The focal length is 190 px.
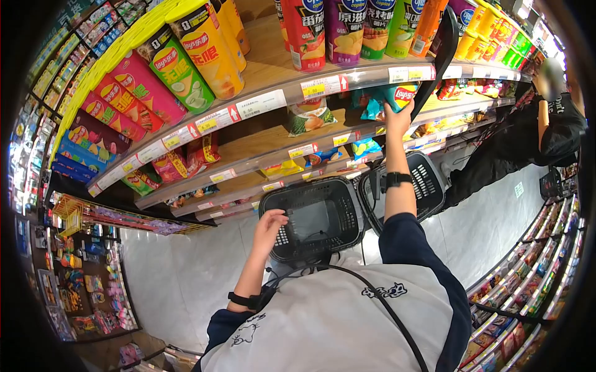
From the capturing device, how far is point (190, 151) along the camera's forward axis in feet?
1.744

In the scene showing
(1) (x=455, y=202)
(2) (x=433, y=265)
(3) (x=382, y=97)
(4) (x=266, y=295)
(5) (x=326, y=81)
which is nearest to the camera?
(2) (x=433, y=265)

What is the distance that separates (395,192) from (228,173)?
1.643 ft

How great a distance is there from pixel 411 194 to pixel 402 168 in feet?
0.202

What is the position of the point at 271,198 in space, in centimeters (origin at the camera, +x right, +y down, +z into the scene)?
(-16.3, 12.3, 105.3)

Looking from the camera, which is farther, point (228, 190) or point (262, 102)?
point (228, 190)

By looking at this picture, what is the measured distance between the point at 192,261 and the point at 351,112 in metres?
1.670

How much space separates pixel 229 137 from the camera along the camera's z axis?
28.17 inches

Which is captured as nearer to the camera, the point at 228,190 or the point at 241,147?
the point at 241,147

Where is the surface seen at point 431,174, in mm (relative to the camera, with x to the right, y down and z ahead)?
(797, -14, 970)

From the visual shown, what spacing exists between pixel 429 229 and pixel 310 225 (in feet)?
3.113

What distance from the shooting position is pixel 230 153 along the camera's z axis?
60.8 cm

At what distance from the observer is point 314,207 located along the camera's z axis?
1312mm

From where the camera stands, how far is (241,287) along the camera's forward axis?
34.8 cm

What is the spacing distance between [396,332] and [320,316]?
105 mm

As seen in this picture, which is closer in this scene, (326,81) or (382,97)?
(326,81)

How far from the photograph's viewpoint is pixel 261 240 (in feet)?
1.274

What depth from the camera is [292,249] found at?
117.7cm

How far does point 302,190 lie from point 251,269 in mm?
751

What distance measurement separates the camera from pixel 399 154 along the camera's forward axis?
0.400m

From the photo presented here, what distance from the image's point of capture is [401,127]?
0.421 meters

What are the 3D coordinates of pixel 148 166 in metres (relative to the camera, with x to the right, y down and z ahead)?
(-0.560, -0.039, 0.540)

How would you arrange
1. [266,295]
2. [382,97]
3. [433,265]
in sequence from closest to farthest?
[433,265] < [266,295] < [382,97]
